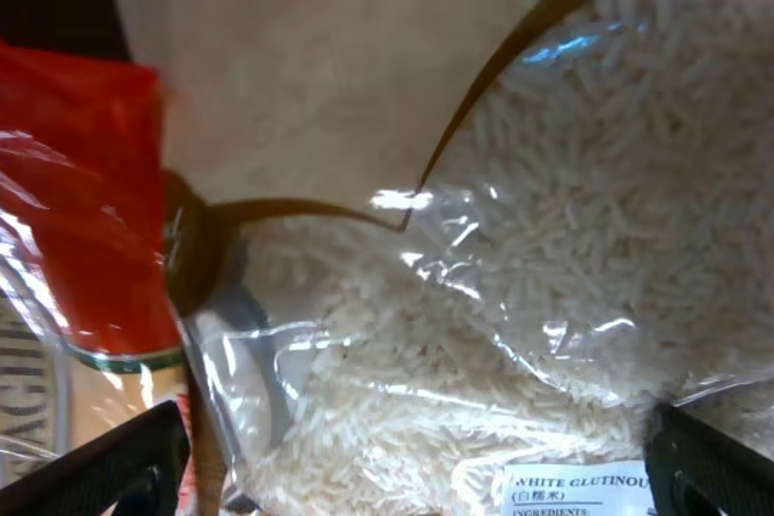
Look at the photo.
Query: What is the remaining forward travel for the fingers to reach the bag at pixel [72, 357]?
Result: 7 millimetres.
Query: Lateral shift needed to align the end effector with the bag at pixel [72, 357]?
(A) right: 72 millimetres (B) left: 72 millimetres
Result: B
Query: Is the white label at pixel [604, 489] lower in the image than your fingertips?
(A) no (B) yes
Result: B
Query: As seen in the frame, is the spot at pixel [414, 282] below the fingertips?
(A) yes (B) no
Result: B
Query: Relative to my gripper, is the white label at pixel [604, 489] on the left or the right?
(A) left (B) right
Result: B
